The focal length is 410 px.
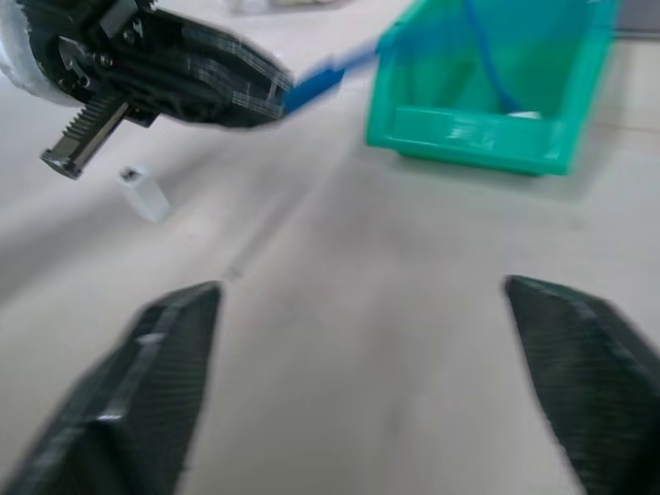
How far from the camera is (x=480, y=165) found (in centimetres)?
24.5

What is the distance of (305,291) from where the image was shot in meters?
0.220

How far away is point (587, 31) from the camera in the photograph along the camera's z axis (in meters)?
0.205

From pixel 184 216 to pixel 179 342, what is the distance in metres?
0.224

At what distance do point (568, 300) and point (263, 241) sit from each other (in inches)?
7.66

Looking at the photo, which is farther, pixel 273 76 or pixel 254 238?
pixel 254 238

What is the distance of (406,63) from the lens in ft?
0.823

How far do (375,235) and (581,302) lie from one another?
0.163 meters

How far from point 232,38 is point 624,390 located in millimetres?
156

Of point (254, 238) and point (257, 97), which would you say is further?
point (254, 238)

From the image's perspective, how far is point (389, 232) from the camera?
0.777 feet

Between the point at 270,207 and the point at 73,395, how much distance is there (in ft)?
0.711

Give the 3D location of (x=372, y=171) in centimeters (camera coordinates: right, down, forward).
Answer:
(3.3, -5.1, 27.6)

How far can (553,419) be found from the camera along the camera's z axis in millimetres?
80

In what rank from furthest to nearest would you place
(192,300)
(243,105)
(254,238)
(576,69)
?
(254,238)
(576,69)
(243,105)
(192,300)

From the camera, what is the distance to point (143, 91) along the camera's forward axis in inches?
6.22

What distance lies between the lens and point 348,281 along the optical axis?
219 millimetres

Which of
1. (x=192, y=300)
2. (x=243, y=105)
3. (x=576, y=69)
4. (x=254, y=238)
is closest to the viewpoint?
(x=192, y=300)

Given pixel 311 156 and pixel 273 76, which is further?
pixel 311 156

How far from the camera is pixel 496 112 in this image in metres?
0.283

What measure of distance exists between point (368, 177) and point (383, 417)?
16.3 centimetres

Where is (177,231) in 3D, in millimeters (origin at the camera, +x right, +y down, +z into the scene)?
(-99, -11, 274)

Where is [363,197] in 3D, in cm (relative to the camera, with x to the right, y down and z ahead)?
(2.5, -3.2, 26.1)
